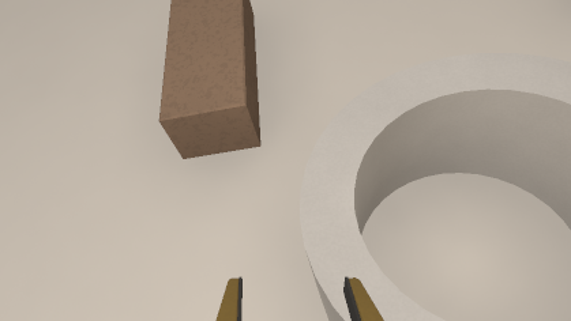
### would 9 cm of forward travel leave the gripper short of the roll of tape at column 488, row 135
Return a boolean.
False

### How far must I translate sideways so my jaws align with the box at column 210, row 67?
About 2.8 cm to the left, I think.

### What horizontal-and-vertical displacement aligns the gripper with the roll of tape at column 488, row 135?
I'd say 7.3 cm to the right and 1.5 cm up.

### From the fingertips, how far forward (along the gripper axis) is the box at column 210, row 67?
11.5 cm in the pointing direction.

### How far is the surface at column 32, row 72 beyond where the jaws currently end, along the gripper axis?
Something like 19.5 cm.

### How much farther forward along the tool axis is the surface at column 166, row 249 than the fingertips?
Looks like 7.1 cm.

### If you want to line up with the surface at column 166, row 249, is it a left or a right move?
left

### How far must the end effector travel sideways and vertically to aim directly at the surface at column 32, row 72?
Shift it 14.7 cm to the left and 0.7 cm up.

